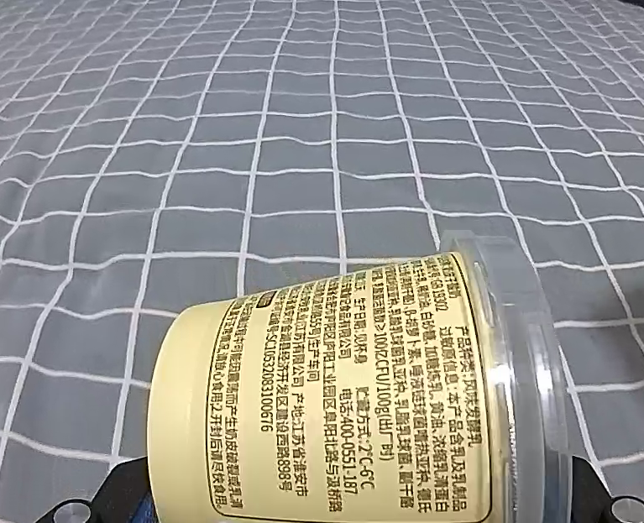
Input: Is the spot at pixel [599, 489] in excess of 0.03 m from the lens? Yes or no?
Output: Yes
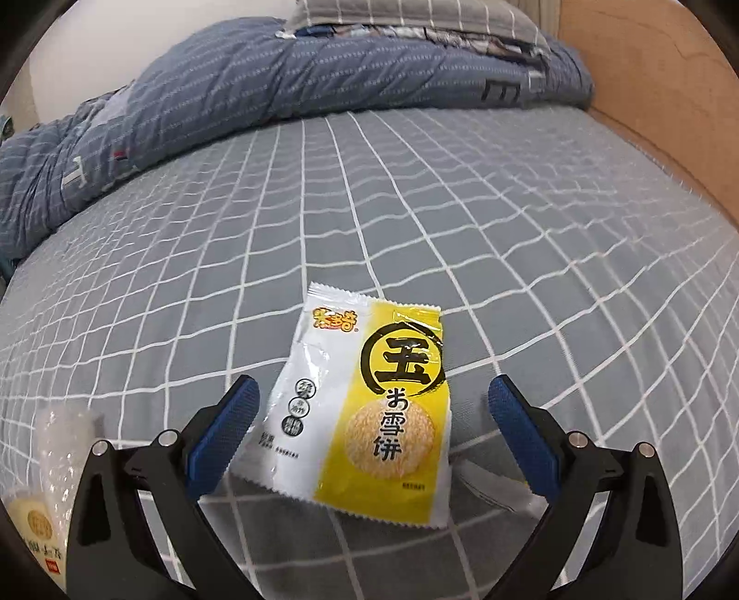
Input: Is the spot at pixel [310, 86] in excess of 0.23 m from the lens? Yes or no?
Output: Yes
